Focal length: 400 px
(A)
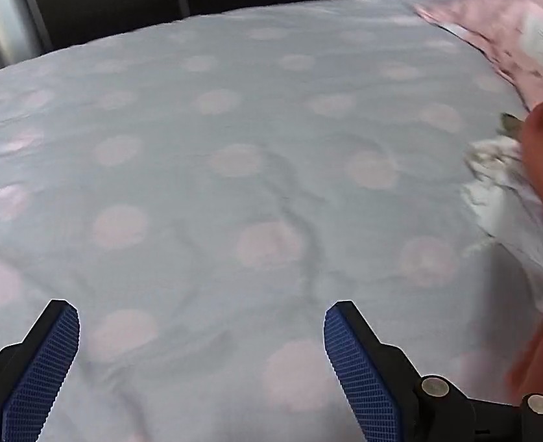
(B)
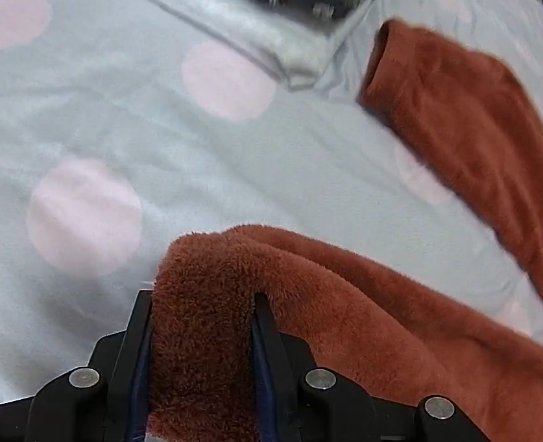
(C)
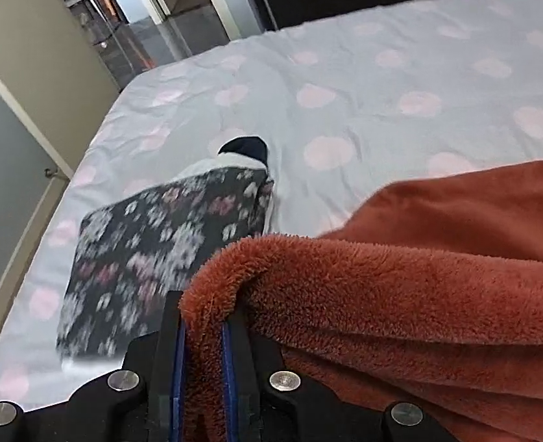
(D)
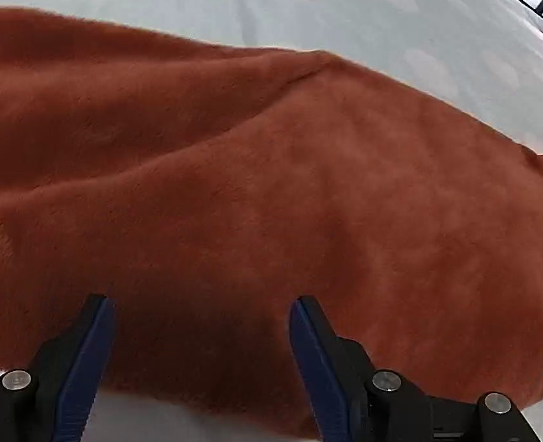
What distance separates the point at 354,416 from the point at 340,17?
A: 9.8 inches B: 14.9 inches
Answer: B
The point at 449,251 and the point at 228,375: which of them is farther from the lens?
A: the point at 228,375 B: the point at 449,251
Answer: B
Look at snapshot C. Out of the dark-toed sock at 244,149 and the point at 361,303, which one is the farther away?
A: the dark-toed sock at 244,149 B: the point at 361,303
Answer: A
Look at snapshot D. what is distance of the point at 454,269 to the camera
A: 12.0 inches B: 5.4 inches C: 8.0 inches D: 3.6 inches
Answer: C
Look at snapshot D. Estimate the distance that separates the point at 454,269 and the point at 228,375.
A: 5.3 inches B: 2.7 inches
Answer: A
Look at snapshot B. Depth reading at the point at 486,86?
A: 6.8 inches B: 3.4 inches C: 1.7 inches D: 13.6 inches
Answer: D
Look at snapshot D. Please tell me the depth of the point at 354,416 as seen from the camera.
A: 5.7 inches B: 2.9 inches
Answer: B
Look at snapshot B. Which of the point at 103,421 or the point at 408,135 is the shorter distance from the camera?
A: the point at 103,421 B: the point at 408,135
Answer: A
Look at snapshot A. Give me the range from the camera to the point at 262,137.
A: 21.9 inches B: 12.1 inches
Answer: A
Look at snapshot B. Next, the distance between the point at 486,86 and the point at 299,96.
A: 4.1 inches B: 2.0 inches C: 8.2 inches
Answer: C
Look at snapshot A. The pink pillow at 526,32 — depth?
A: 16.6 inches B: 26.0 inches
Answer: B
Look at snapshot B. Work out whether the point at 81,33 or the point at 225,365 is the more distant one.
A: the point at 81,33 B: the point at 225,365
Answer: A
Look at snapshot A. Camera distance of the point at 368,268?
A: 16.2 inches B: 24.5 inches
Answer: A
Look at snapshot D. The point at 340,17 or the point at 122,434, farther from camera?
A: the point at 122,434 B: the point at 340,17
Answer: B
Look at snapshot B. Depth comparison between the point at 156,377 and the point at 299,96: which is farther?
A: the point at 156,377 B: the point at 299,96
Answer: B
